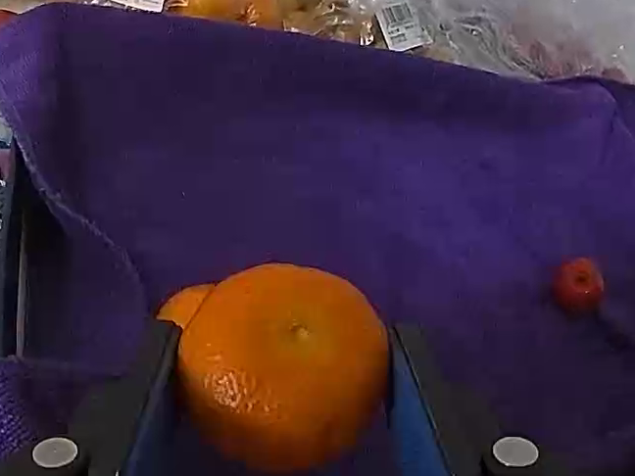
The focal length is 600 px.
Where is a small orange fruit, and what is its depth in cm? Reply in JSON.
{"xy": [284, 355], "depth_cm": 9.9}
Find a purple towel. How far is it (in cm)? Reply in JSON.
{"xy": [186, 152], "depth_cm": 23.2}
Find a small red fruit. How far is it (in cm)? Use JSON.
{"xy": [578, 280], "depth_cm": 22.5}
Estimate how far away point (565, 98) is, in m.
0.329
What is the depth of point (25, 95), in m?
0.178
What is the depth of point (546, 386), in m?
0.197
